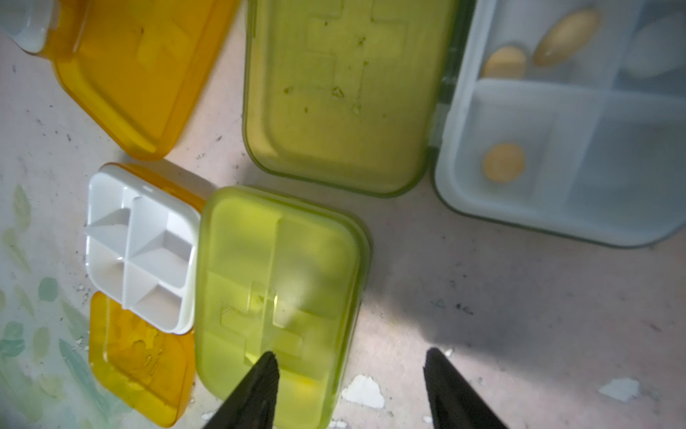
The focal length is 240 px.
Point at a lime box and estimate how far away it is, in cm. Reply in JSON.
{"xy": [278, 259], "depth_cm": 9.2}
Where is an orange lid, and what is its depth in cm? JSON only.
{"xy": [143, 361], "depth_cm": 15.7}
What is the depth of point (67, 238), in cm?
15.3
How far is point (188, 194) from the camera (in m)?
0.119
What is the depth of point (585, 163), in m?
0.078
